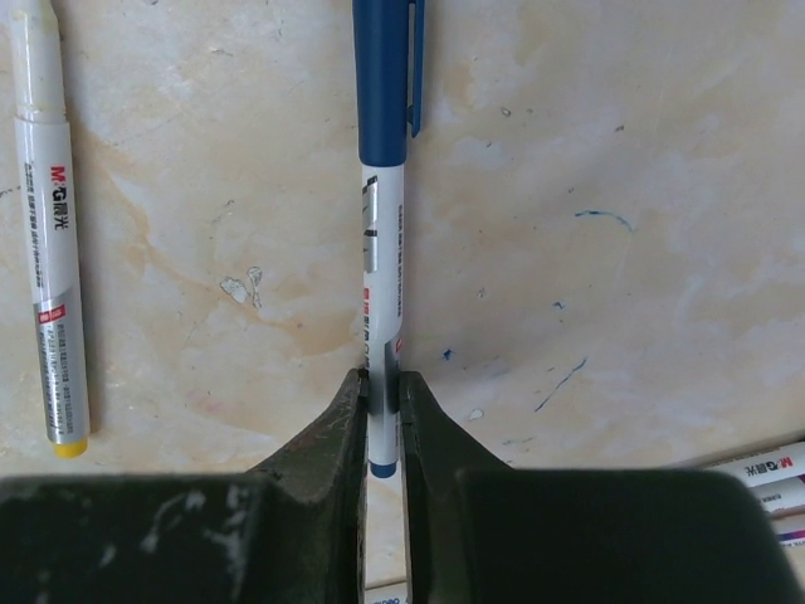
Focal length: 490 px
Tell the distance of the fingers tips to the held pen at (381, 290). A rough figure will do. 3 cm
